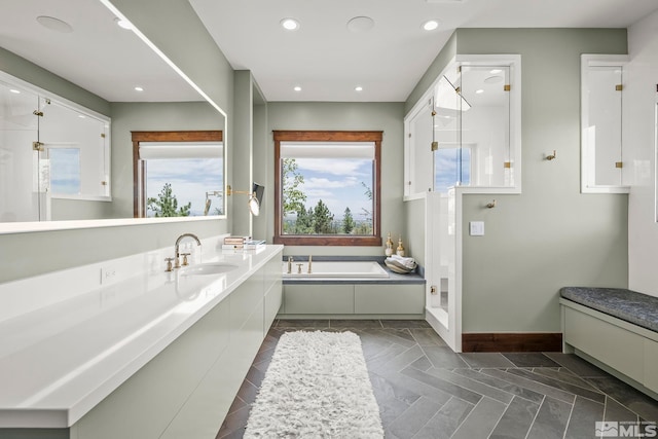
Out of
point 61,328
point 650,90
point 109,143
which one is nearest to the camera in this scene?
point 61,328

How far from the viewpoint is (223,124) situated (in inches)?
123

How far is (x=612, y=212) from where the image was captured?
2703 mm

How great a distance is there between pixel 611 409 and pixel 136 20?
11.5 ft

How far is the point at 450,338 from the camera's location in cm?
281

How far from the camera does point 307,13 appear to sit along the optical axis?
248 centimetres

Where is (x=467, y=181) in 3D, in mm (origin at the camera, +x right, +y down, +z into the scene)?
(1193, -328, 2793)

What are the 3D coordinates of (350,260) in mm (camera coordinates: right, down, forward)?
(286, 557, 4387)

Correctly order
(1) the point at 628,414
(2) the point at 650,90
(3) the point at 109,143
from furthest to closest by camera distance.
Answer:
(2) the point at 650,90, (1) the point at 628,414, (3) the point at 109,143

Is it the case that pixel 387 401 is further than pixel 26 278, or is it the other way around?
pixel 387 401

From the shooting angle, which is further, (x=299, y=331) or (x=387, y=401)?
(x=299, y=331)

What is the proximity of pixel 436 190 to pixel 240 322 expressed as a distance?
2411 millimetres

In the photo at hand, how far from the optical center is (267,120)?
439 cm

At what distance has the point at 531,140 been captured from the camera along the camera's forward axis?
2.71m

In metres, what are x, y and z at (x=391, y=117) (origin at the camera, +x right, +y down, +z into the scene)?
(0.86, -1.40, 4.45)

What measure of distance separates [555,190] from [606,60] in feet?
3.83

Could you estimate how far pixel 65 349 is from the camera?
831 mm

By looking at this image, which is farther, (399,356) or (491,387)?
(399,356)

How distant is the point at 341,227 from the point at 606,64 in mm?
3191

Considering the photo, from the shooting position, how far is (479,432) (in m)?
1.72

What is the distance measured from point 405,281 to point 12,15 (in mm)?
3345

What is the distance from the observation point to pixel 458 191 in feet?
8.92

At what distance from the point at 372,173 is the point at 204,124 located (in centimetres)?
258
